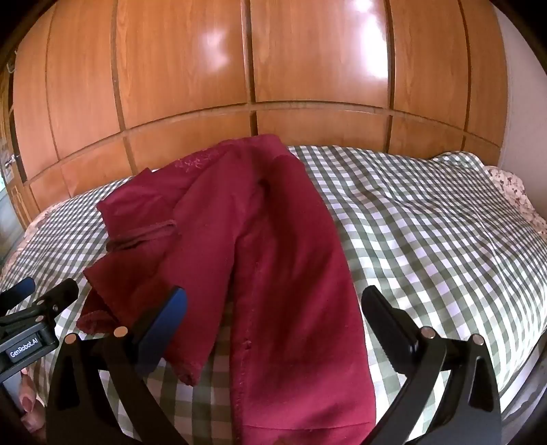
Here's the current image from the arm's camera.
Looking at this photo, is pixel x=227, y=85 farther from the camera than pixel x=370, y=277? Yes
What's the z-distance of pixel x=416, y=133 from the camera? 20 inches
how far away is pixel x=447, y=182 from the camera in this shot 16 inches
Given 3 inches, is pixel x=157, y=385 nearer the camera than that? No
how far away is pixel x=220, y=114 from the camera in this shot 20 inches
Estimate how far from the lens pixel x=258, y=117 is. 21 inches
